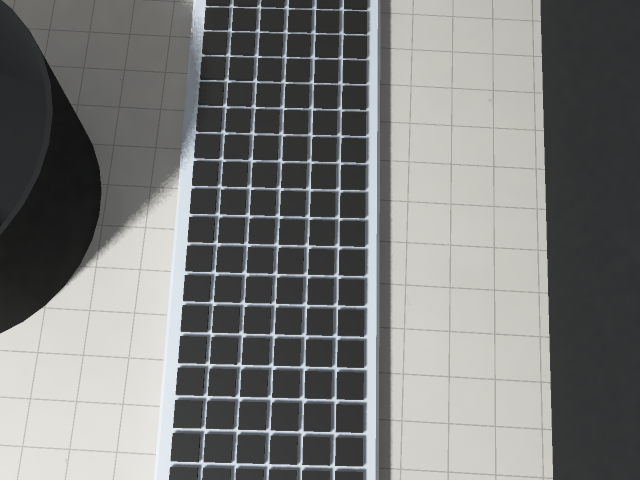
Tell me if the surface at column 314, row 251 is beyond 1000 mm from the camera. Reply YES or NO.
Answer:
NO
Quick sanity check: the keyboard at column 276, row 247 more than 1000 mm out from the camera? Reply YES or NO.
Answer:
NO
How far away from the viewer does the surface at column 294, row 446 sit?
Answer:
It's 472 mm away.
